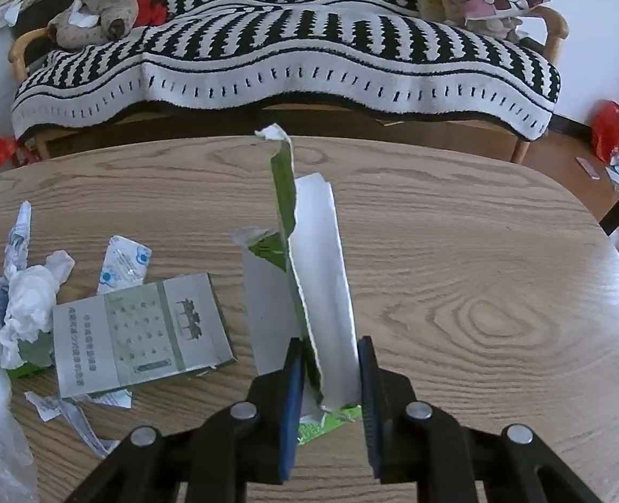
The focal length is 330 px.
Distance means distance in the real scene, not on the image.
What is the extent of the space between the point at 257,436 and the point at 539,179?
0.379 m

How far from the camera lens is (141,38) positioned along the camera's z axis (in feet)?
2.148

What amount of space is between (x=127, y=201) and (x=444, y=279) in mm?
279

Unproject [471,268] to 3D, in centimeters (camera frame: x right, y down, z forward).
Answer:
(11.9, 1.1, 22.2)

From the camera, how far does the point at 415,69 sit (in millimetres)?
626

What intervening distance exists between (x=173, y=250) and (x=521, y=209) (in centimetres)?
30.8

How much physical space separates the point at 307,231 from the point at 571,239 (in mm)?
281

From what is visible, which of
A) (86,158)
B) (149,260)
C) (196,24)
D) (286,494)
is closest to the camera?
(286,494)

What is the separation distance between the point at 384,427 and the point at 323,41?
740mm

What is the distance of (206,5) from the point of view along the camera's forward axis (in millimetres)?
900

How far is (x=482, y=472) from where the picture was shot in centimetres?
5.6

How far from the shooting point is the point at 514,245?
236 millimetres

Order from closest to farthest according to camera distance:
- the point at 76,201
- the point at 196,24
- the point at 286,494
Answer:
the point at 286,494 → the point at 76,201 → the point at 196,24

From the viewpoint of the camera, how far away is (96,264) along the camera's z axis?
0.226 metres

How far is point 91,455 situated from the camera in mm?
135

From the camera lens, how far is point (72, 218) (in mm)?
264

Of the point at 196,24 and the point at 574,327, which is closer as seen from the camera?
the point at 574,327

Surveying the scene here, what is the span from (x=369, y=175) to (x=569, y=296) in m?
0.204

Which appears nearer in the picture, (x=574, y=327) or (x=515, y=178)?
(x=574, y=327)

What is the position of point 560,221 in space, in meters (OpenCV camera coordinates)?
(0.249, -0.034, 0.259)

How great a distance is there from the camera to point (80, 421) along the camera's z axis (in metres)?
0.137

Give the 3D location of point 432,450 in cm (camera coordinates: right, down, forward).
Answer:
(2.5, 4.2, 5.7)

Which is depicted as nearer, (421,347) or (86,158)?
(421,347)
